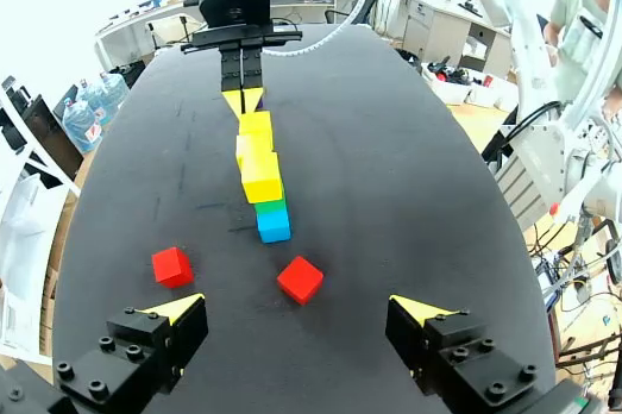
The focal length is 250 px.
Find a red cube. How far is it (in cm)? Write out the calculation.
Location: (301, 280)
Opposite edges: (286, 268), (315, 292)
Span in pixels = sqrt((315 - 286)^2 + (292 - 268)^2) = 38 px
True span: about 3.4 cm
Distance from the camera = focal length * true span / span in pixels = 250 * 3.4 / 38 = 22.4 cm
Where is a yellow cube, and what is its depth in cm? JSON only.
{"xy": [262, 179], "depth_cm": 19.6}
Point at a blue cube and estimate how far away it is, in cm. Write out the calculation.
Location: (272, 223)
Opposite edges: (258, 228), (288, 224)
Span in pixels = sqrt((288 - 258)^2 + (228 - 224)^2) = 30 px
True span: about 3.0 cm
Distance from the camera = focal length * true span / span in pixels = 250 * 3.0 / 30 = 25.0 cm
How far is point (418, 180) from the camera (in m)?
0.304
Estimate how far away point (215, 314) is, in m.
0.224
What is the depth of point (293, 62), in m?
0.479
